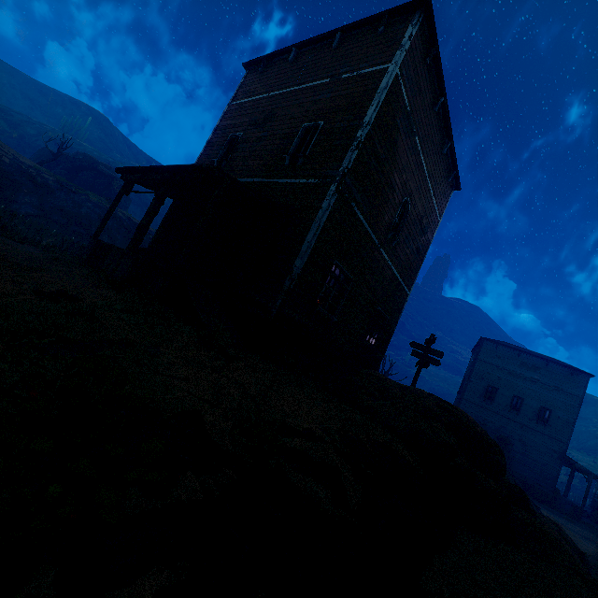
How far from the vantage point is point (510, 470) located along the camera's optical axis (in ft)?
82.3

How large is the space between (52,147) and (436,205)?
64.9 metres

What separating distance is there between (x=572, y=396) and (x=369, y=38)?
1206 inches

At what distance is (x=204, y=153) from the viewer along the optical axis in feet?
42.5

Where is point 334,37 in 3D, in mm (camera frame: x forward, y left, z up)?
(10789, -1264, 9424)

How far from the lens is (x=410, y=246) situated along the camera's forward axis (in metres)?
12.8

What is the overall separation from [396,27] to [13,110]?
75.1m

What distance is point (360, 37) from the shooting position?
32.8ft

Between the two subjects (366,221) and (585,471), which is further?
(585,471)

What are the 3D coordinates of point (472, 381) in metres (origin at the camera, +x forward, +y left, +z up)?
(28.12, -16.30, -7.78)

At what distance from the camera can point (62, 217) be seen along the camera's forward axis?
23094 mm

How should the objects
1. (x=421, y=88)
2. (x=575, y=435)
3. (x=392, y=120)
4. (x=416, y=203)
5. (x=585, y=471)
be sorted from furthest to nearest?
(x=575, y=435) → (x=585, y=471) → (x=416, y=203) → (x=421, y=88) → (x=392, y=120)

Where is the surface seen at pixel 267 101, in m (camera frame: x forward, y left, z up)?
(11.70, 1.22, 7.73)

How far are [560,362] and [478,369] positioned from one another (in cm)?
655

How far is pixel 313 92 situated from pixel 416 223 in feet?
21.0

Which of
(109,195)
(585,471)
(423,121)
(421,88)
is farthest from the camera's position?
(109,195)

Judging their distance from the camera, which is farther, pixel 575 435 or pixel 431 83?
pixel 575 435

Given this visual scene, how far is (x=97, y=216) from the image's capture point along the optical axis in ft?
83.2

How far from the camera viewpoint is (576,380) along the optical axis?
2527 cm

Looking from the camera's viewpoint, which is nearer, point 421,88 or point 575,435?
point 421,88

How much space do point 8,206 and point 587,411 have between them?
334ft

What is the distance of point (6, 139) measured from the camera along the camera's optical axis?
48094 mm

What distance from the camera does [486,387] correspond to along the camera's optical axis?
1085 inches
